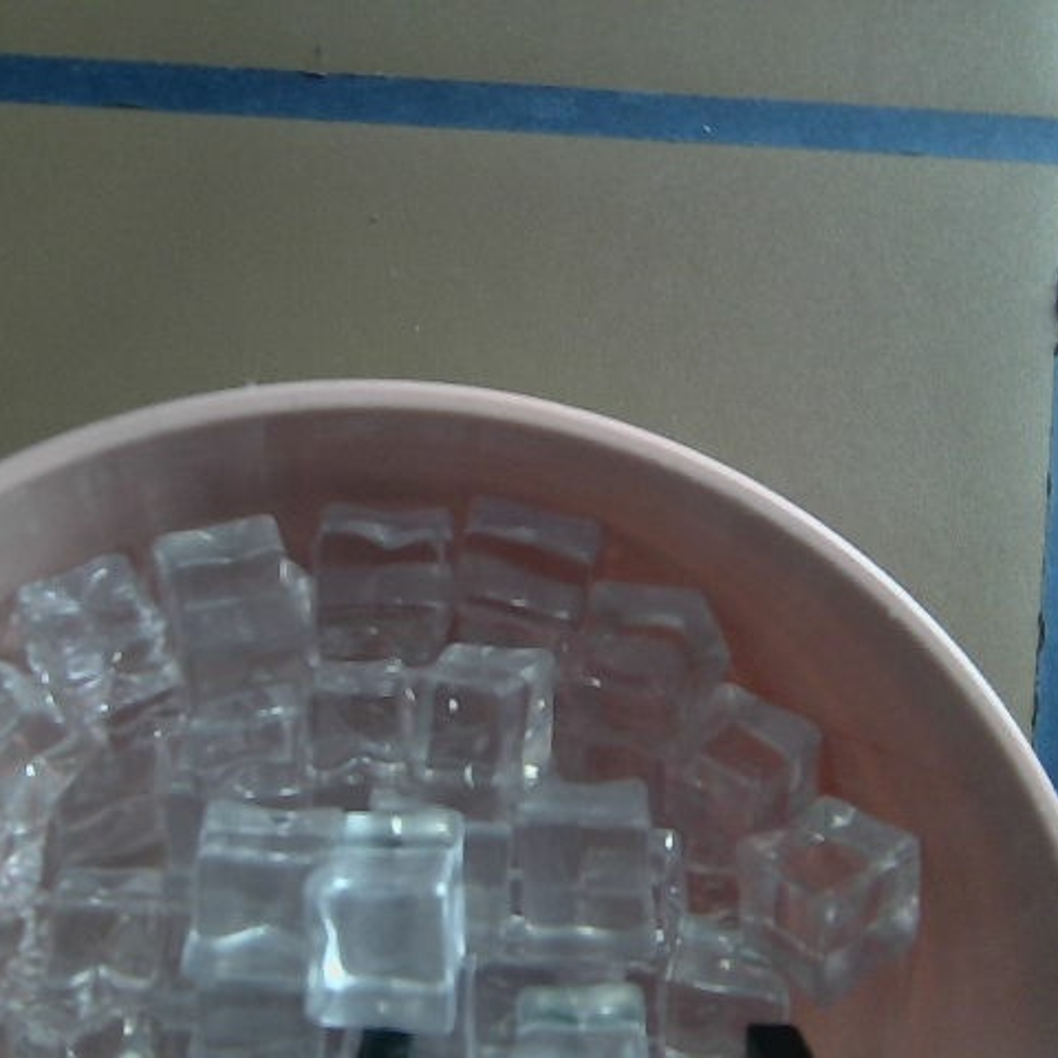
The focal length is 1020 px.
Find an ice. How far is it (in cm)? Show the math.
Position in the image: (829, 882)
Edges: (754, 945), (910, 833)
Span in the image = √((910 − 754)² + (945 − 833)²) = 192 px
Actual span ≈ 3.3 cm
Depth = focal length × actual span ÷ span in the image = 1020 × 3.3 ÷ 192 = 17.5 cm
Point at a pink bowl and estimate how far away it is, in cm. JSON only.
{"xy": [1010, 964], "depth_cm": 14.9}
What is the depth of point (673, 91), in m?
0.222
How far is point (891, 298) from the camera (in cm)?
22.7
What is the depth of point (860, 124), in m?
0.225
